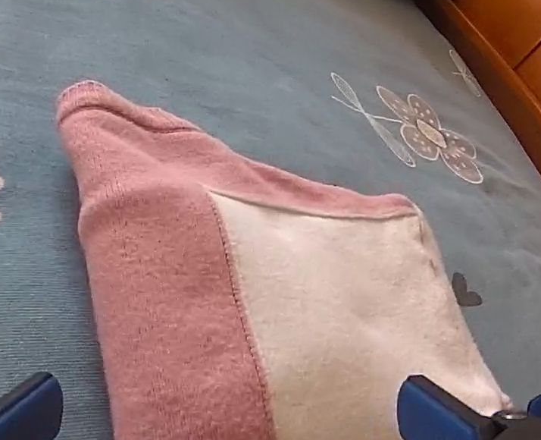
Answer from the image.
### How much distance separates the camera from pixel (500, 172)?
(A) 36.0 cm
(B) 19.0 cm
(C) 68.4 cm
(D) 130.0 cm
C

### How far is pixel (201, 280) to pixel (373, 20)?
(A) 34.4 cm
(B) 67.6 cm
(C) 17.5 cm
(D) 8.9 cm
B

### For this image, is pixel (201, 280) less than 10 cm away from the camera?
(A) Yes
(B) No
B

### So how far away from us is pixel (373, 20) in this picture?
(A) 37.6 cm
(B) 54.6 cm
(C) 79.4 cm
C

### Of pixel (136, 373) and pixel (298, 225), is the latter farther from the camera?
(A) Yes
(B) No
A

### Could you check which is nearer to the camera, pixel (386, 40) or pixel (110, 183)?
(A) pixel (386, 40)
(B) pixel (110, 183)
B

